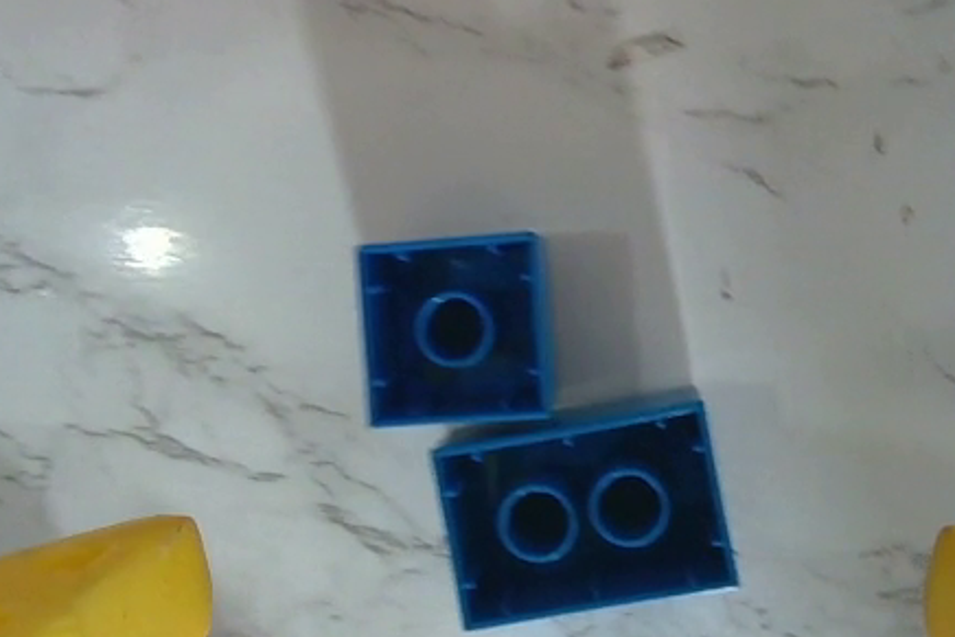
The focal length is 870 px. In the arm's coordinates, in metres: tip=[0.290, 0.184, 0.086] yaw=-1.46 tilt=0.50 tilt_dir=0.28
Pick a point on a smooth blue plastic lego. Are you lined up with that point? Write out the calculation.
Smooth blue plastic lego: pixel (458, 336)
Where the gripper would land: (599, 463)
Error right in the image ~ -0.025 m
Error up in the image ~ 0.022 m
Image right, in the arm's axes = (cos(yaw), sin(yaw)) = (cos(-1.46), sin(-1.46)) = (0.111, -0.994)
Image up, in the arm's axes = (-sin(yaw), cos(yaw)) = (0.994, 0.111)
Move = error right * image right + error up * image up = -0.025 * (0.111, -0.994) + 0.022 * (0.994, 0.111) = (0.019, 0.027) m
Target = tip + move = (0.290, 0.184) + (0.019, 0.027) = (0.309, 0.211) m
Length of the move = sqrt(0.019**2 + 0.027**2) = 0.033 m
Lined up (within 0.02 m)? 0.033 >= 0.02, so no
